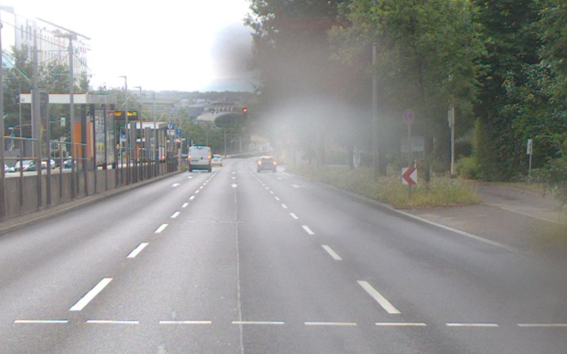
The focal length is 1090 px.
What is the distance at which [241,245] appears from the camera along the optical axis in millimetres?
19651

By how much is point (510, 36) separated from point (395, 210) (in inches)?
725

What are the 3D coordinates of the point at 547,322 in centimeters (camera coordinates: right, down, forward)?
(259, 136, 1075)

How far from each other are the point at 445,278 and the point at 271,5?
31288mm

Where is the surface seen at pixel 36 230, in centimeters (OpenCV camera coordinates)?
(-531, 109, 2331)

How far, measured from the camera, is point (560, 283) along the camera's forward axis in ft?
46.3

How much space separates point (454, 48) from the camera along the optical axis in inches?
1410

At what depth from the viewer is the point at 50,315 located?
35.7ft

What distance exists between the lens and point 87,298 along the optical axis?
478 inches

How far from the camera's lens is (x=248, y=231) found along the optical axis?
2396 centimetres

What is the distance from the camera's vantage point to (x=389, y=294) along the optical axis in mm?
12833

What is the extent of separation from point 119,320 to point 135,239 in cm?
1033

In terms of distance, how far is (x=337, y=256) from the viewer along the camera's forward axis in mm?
17745

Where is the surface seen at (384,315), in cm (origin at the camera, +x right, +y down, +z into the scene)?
(102, 134, 1106)

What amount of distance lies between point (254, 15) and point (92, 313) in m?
37.7

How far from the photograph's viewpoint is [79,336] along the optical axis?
9.42m

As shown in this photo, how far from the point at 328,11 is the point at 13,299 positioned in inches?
1310
